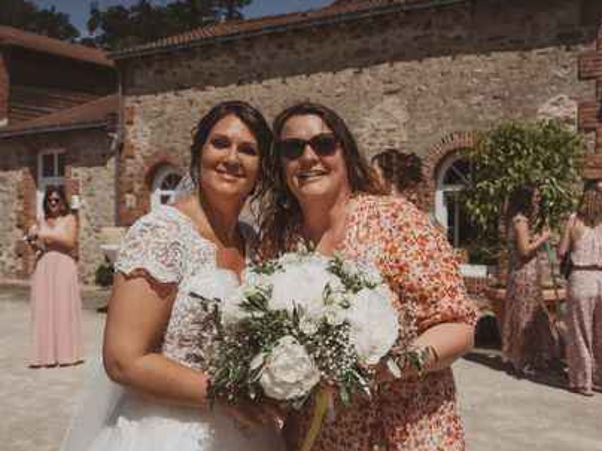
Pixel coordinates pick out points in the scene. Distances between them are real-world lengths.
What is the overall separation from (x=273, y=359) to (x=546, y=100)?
33.5 ft

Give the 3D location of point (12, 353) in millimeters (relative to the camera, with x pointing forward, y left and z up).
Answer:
(8319, 3746, -1670)

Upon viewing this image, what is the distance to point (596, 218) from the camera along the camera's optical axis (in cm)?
622

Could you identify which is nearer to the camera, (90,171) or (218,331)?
(218,331)

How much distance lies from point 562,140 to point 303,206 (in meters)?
8.65

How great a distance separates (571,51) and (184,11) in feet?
133

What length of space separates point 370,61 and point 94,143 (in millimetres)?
8421

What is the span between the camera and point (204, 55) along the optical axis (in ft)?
48.1

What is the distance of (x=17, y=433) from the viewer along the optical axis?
514cm

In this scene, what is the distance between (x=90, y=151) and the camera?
56.2ft

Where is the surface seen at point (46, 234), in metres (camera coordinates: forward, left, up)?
(7.61, 3.03, -0.11)

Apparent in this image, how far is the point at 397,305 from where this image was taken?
177cm

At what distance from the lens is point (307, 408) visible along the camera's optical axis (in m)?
1.62

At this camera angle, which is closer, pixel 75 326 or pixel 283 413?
pixel 283 413

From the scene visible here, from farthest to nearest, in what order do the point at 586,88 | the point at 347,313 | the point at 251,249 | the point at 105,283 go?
1. the point at 105,283
2. the point at 586,88
3. the point at 251,249
4. the point at 347,313

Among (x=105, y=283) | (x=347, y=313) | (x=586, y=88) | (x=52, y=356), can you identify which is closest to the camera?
(x=347, y=313)

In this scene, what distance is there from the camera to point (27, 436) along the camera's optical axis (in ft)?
16.6

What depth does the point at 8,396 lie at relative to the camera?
6.24 metres

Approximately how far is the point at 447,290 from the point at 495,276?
31.1 ft

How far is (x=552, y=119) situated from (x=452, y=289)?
30.8 ft

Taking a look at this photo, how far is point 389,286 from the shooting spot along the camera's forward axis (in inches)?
71.6

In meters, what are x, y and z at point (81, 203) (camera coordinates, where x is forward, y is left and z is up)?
(17.14, 5.91, 0.60)

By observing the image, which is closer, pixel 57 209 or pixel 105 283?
pixel 57 209
